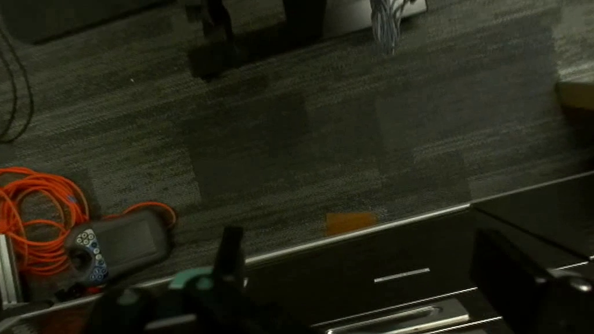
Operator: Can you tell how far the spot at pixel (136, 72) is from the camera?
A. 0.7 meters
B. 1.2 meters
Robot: B
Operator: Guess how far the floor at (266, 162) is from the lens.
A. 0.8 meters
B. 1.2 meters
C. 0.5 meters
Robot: B
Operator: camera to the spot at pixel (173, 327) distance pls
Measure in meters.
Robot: 0.1 meters
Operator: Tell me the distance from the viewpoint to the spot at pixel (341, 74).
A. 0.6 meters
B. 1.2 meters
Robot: B
